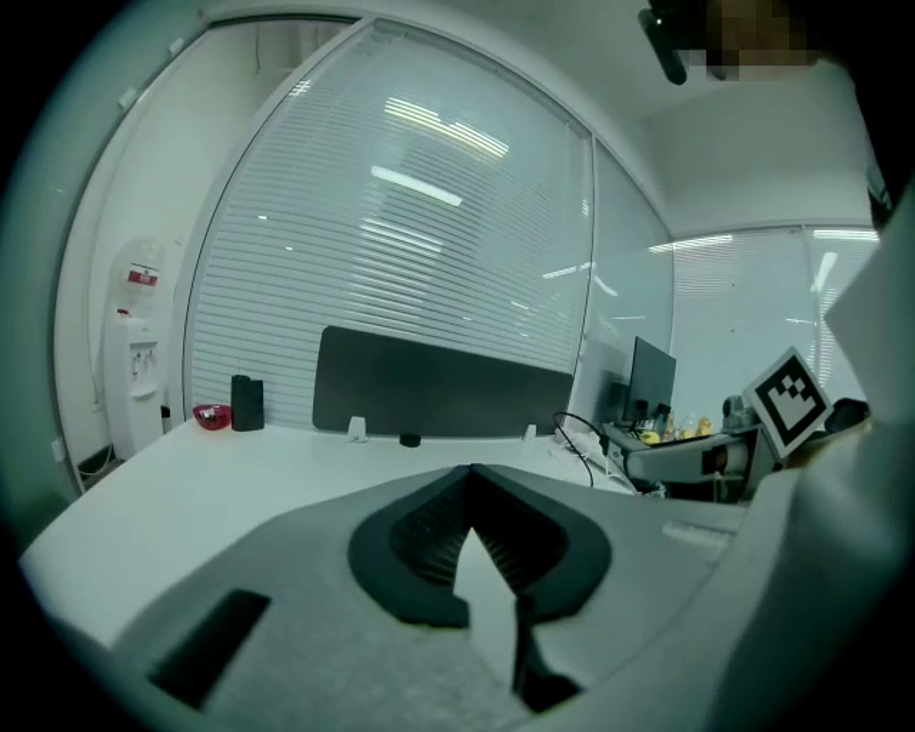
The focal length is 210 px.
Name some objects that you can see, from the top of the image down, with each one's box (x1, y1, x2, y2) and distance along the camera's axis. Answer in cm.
dark gray desk divider: [313, 326, 573, 437]; 49.4 cm
black computer monitor: [622, 337, 676, 423]; 83.3 cm

